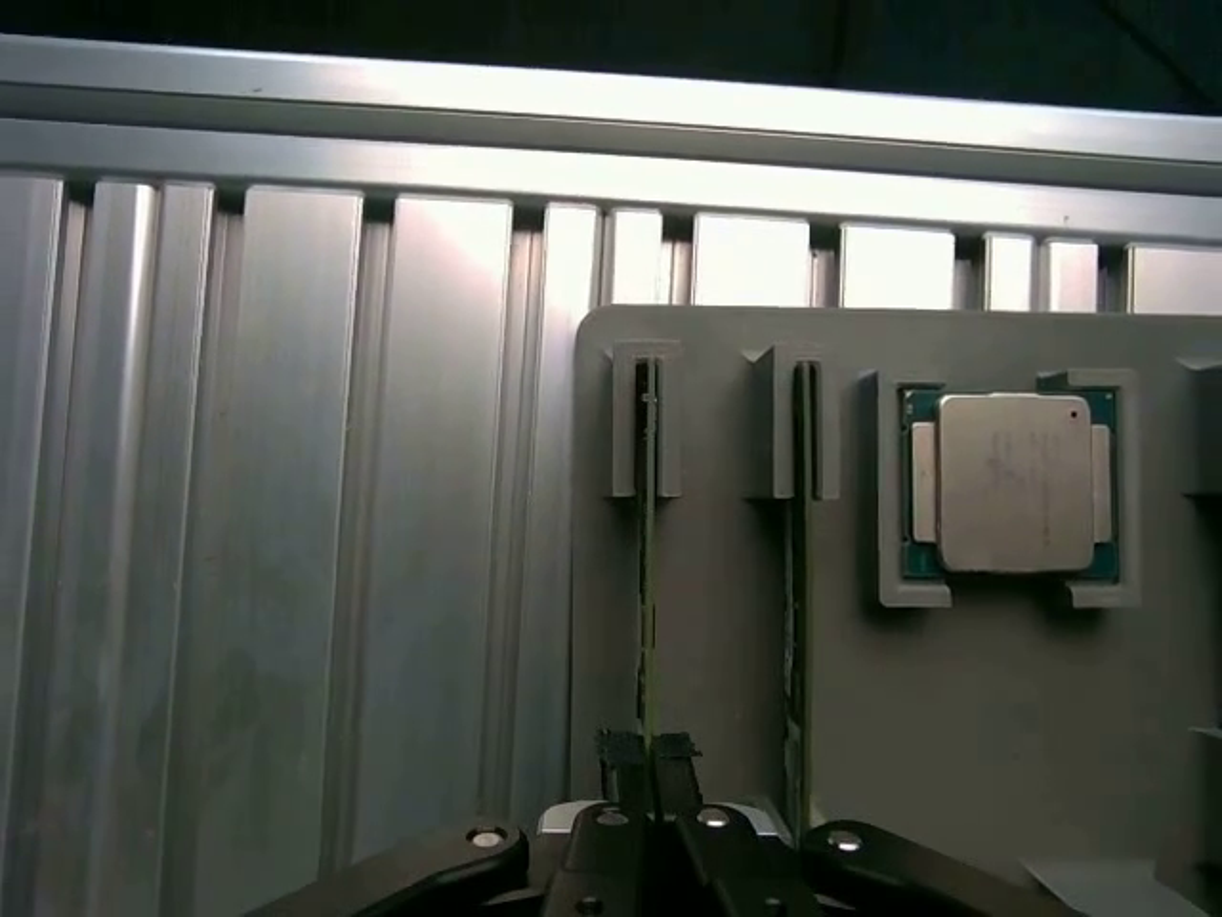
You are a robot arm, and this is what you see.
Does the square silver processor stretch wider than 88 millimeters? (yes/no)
No.

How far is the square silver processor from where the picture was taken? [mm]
179

